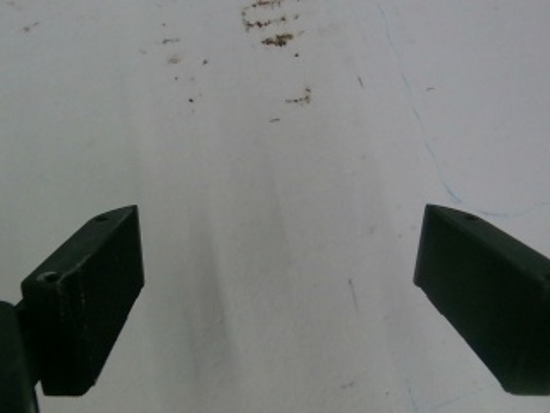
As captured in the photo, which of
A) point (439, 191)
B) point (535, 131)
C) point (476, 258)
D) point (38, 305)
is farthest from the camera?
point (535, 131)

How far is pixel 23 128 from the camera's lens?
158mm

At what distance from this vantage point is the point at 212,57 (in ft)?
0.600

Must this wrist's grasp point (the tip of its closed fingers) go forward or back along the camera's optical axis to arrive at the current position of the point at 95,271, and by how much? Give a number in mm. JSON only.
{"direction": "back", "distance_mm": 41}

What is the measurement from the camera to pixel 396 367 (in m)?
0.175

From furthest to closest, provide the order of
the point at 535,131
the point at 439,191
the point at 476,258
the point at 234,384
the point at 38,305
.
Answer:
1. the point at 535,131
2. the point at 439,191
3. the point at 234,384
4. the point at 476,258
5. the point at 38,305

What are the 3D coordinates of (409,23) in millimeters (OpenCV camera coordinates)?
(74, -102, 213)

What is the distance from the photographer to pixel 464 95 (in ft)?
0.695

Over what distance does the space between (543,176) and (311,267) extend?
0.462 ft

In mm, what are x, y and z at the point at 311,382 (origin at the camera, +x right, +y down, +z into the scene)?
(16, 77, 165)

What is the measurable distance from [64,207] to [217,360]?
0.307 ft

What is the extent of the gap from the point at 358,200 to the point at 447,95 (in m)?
0.081

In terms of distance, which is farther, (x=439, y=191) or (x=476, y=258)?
(x=439, y=191)

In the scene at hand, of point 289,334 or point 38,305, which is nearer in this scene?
point 38,305

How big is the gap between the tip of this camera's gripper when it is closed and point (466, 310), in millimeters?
53

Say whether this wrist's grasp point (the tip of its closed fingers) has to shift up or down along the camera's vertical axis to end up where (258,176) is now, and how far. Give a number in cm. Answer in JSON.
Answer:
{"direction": "up", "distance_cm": 2.1}

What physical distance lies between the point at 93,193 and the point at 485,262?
0.484 ft

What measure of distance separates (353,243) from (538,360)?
110mm

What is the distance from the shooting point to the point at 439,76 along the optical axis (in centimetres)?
21.0

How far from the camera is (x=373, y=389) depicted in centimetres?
17.1

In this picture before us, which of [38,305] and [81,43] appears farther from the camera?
[81,43]

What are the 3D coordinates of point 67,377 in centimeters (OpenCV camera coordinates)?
(-3.8, 3.2, 6.6)

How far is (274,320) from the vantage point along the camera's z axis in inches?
6.56

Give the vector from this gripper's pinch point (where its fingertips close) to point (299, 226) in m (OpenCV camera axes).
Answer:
(0.012, 0.003, 0.064)

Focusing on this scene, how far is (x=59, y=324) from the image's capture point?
0.063 meters

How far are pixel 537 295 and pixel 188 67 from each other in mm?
164

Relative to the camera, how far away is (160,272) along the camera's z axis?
6.28 inches
